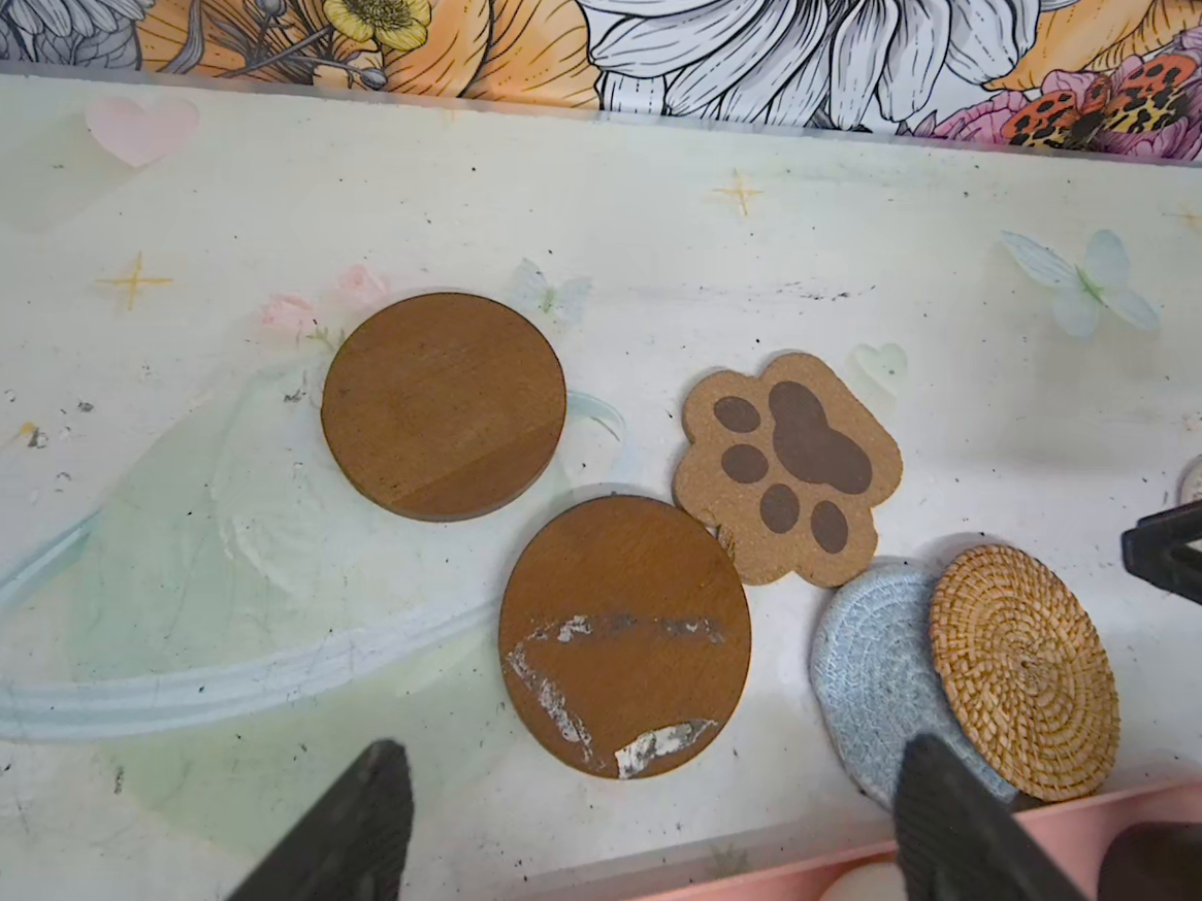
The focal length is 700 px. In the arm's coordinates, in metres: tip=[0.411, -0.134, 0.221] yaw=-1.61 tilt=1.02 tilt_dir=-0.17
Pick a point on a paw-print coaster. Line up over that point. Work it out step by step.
Paw-print coaster: pixel (789, 466)
Spot straight below the gripper: (537, 820)
Gap right in the image ≈ 0.116 m
Gap up in the image ≈ 0.146 m
Image right, in the arm's axes = (cos(yaw), sin(yaw)) = (cos(-1.61), sin(-1.61)) = (-0.039, -0.999)
Image up, in the arm's axes = (-sin(yaw), cos(yaw)) = (0.999, -0.039)
Move = gap right · image right + gap up · image up = 0.116 · (-0.039, -0.999) + 0.146 · (0.999, -0.039) = (0.141, -0.122) m
Target = tip + move = (0.411, -0.134) + (0.141, -0.122) = (0.552, -0.256) m
Distance to move = √(0.141² + (-0.122)²) = 0.186 m
Lined up to begin with (within 0.02 m)? 0.186 ≥ 0.02, so no
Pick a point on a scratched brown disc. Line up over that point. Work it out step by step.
Scratched brown disc: pixel (624, 625)
Spot straight below the gripper: (537, 820)
Gap right in the image ≈ 0.030 m
Gap up in the image ≈ 0.067 m
Image right, in the arm's axes = (cos(yaw), sin(yaw)) = (cos(-1.61), sin(-1.61)) = (-0.039, -0.999)
Image up, in the arm's axes = (-sin(yaw), cos(yaw)) = (0.999, -0.039)
Move = gap right · image right + gap up · image up = 0.030 · (-0.039, -0.999) + 0.067 · (0.999, -0.039) = (0.066, -0.033) m
Target = tip + move = (0.411, -0.134) + (0.066, -0.033) = (0.477, -0.167) m
Distance to move = √(0.066² + (-0.033)²) = 0.074 m
Lined up to begin with (within 0.02 m)? 0.074 ≥ 0.02, so no
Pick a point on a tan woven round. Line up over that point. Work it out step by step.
Tan woven round: pixel (1016, 646)
Spot straight below the gripper: (537, 820)
Gap right in the image ≈ 0.224 m
Gap up in the image ≈ 0.066 m
Image right, in the arm's axes = (cos(yaw), sin(yaw)) = (cos(-1.61), sin(-1.61)) = (-0.039, -0.999)
Image up, in the arm's axes = (-sin(yaw), cos(yaw)) = (0.999, -0.039)
Move = gap right · image right + gap up · image up = 0.224 · (-0.039, -0.999) + 0.066 · (0.999, -0.039) = (0.057, -0.226) m
Target = tip + move = (0.411, -0.134) + (0.057, -0.226) = (0.468, -0.360) m
Distance to move = √(0.057² + (-0.226)²) = 0.233 m
Lined up to begin with (within 0.02 m)? 0.233 ≥ 0.02, so no
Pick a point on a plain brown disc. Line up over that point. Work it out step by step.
Plain brown disc: pixel (446, 385)
Spot straight below the gripper: (537, 820)
Gap right in the image ≈ -0.057 m
Gap up in the image ≈ 0.167 m
Image right, in the arm's axes = (cos(yaw), sin(yaw)) = (cos(-1.61), sin(-1.61)) = (-0.039, -0.999)
Image up, in the arm's axes = (-sin(yaw), cos(yaw)) = (0.999, -0.039)
Move = gap right · image right + gap up · image up = -0.057 · (-0.039, -0.999) + 0.167 · (0.999, -0.039) = (0.169, 0.050) m
Target = tip + move = (0.411, -0.134) + (0.169, 0.050) = (0.580, -0.084) m
Distance to move = √(0.169² + 0.050²) = 0.176 m
Lined up to begin with (within 0.02 m)? 0.176 ≥ 0.02, so no
